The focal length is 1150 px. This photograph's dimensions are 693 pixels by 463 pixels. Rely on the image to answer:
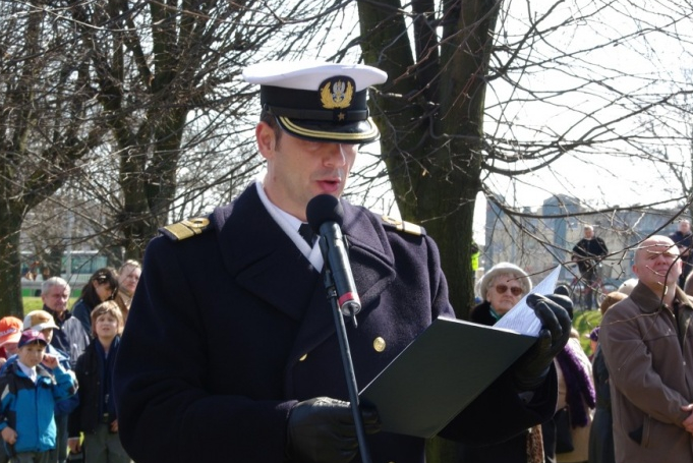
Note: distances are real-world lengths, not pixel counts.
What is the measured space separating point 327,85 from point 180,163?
12.0 ft

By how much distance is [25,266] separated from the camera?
17.2 metres

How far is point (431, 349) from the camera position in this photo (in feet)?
8.24

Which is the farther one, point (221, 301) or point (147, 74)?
point (147, 74)

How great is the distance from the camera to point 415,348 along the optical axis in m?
2.49

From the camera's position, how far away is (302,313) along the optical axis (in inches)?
117

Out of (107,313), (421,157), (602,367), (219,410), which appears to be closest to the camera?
(219,410)

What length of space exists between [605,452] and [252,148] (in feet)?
8.76

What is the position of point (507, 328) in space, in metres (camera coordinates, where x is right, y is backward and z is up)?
(0.40, -2.85, -0.24)

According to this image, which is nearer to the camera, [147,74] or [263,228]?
[263,228]

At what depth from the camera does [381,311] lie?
3056mm

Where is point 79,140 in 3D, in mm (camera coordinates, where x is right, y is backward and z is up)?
(-1789, -7710, 608)

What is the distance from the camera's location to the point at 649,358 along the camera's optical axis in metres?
5.83

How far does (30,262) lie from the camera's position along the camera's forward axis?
1491cm

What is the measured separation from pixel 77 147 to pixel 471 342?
18.9ft

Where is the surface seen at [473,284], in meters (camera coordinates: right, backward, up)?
(0.69, -6.27, -0.29)

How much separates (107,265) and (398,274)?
6.54 metres

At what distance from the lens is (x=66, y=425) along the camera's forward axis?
8430 millimetres

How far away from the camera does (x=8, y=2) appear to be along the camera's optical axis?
623cm

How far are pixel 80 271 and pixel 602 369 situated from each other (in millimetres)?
4435

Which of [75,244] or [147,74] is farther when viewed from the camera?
[75,244]

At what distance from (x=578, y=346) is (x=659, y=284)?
1.21 meters

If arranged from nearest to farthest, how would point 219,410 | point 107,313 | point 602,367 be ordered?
point 219,410 < point 602,367 < point 107,313
